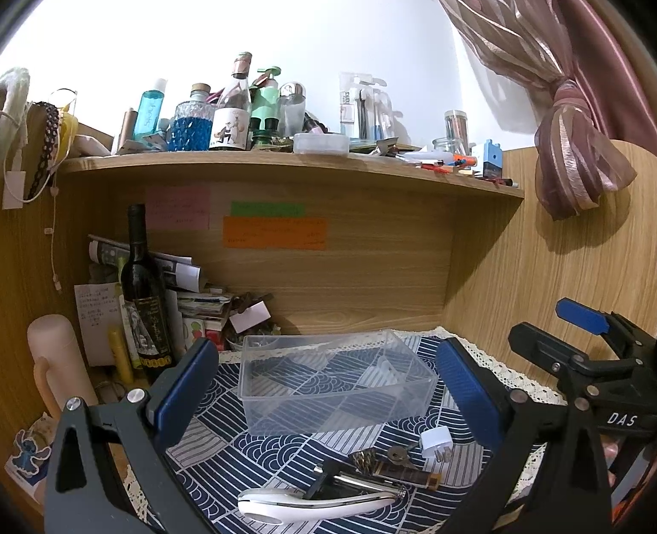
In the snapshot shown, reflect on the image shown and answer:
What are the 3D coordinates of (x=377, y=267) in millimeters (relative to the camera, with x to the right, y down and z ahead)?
(108, 1, 569)

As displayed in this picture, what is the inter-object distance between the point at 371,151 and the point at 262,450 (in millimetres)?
400

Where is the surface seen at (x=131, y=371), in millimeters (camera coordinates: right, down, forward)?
(-334, 178, 323)

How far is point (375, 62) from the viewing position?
481mm

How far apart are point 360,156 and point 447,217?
373 millimetres

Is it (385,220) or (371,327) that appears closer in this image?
(385,220)

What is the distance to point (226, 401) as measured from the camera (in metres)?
0.324

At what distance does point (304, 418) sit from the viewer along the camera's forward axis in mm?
279

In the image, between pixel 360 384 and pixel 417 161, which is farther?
pixel 360 384

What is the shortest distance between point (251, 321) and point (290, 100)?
0.389m

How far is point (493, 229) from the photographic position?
456 millimetres

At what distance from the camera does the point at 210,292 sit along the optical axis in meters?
0.445

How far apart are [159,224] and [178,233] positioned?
1.85 inches

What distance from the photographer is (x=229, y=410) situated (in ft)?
1.014

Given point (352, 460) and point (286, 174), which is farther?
point (286, 174)

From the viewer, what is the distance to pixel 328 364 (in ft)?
1.520

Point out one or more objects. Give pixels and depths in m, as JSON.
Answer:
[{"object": "patterned cloth", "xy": [284, 459], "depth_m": 0.245}]

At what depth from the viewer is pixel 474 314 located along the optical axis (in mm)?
509
